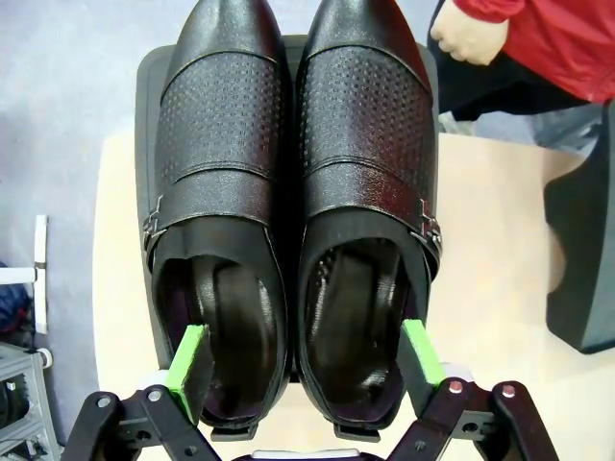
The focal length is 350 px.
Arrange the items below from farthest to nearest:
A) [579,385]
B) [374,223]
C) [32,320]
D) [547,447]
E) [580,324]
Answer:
[32,320] > [579,385] > [580,324] > [374,223] > [547,447]

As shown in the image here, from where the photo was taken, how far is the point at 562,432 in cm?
30.7

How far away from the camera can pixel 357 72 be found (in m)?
0.161

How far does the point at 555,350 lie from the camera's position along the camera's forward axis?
315 mm

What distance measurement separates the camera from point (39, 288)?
1174mm

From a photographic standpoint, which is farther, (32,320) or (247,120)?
(32,320)

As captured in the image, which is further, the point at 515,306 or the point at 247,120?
the point at 515,306

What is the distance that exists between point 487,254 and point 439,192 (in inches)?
3.18

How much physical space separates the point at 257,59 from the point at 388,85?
0.070 m

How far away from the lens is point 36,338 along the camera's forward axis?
1.183 meters

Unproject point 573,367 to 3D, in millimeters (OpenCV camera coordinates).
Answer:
(323, 160, 313)

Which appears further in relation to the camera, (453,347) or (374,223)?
(453,347)

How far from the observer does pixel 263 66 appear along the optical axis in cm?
16.9

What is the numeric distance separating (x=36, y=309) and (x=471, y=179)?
163.6 cm

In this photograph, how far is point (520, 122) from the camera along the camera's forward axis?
4.048 feet

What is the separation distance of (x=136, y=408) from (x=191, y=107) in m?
0.139

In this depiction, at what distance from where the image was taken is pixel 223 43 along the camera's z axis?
167 millimetres

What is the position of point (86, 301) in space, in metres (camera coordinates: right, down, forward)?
(-0.899, 0.267, 1.212)

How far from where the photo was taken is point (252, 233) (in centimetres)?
14.2

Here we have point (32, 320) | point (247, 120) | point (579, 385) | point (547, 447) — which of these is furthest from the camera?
point (32, 320)

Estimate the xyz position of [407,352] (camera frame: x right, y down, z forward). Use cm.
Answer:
(3.9, 4.5, 12.6)

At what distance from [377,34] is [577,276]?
11.70 inches

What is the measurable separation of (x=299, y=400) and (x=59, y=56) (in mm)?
1910
